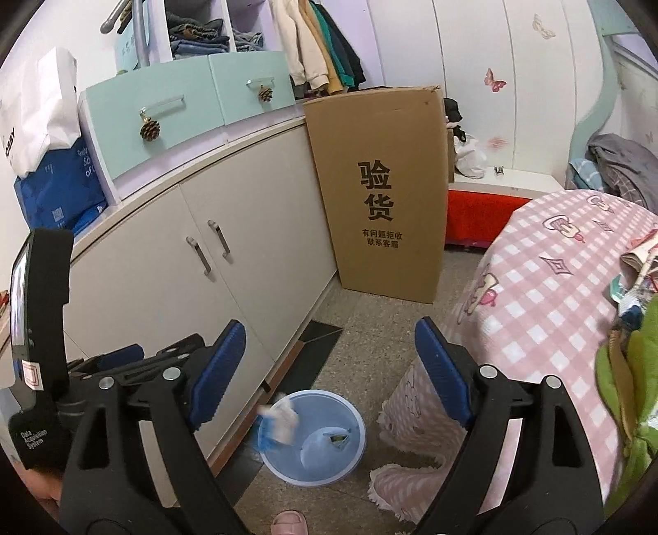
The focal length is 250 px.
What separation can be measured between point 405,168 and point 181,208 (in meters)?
0.634

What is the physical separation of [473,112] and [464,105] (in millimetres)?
59

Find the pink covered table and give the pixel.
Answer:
[555, 296]

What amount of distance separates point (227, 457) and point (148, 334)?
1.803 ft

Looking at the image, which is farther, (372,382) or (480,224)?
(480,224)

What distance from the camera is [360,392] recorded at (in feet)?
2.507

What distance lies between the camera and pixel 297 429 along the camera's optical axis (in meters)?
0.594

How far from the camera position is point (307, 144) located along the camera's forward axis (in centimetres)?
84.2

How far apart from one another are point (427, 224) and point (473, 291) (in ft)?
2.281

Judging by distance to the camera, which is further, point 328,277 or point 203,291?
point 328,277

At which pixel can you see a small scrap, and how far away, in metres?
(338, 438), 0.611 metres

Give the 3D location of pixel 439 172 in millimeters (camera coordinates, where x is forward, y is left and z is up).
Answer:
(696, -331, 247)

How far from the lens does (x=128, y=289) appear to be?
0.371 metres

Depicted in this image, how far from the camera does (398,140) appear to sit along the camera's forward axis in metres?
0.686

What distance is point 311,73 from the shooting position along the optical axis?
2.605 ft

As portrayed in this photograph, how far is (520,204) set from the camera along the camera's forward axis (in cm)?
91.4

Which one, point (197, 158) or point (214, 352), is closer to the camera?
point (214, 352)

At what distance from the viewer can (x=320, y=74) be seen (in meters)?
0.807

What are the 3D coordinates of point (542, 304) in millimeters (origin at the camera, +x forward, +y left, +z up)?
(125, -144, -35)
